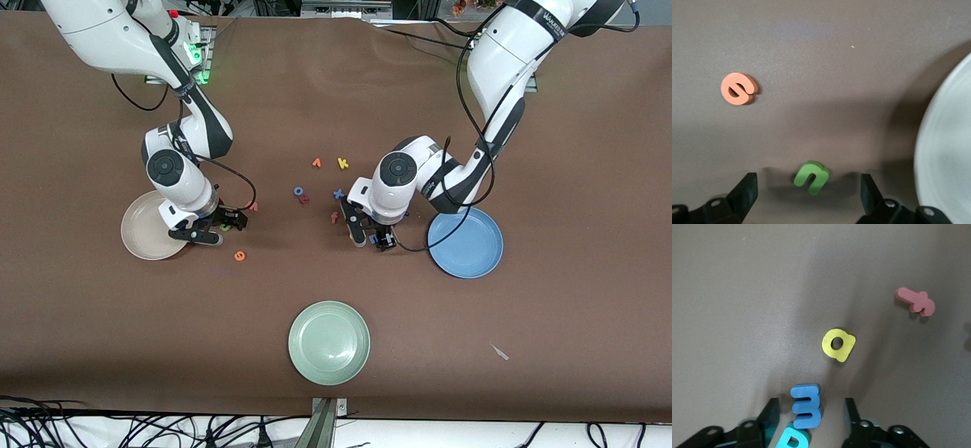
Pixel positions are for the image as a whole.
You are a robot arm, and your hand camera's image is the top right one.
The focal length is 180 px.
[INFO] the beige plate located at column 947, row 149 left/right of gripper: Right
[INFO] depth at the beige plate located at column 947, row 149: 6 inches
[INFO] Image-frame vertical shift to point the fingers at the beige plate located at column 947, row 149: Up
